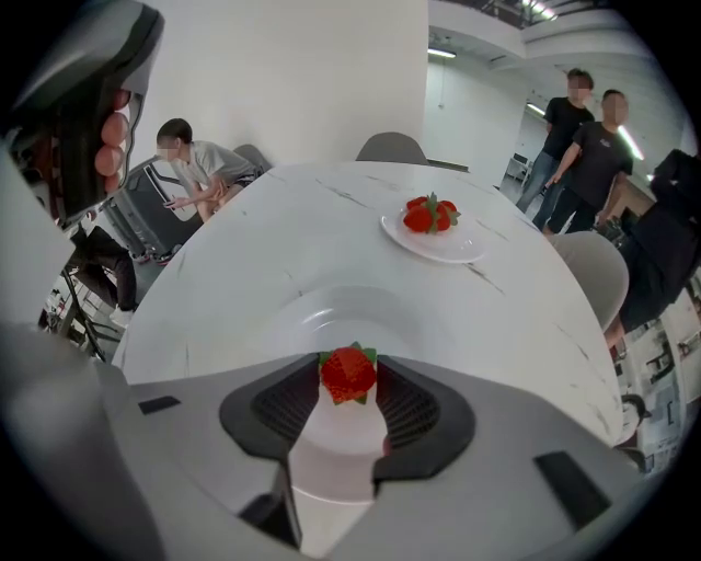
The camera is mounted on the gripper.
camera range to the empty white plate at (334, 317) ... 15.0 centimetres
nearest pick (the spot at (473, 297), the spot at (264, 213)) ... the spot at (473, 297)
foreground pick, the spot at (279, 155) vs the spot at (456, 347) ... the spot at (456, 347)
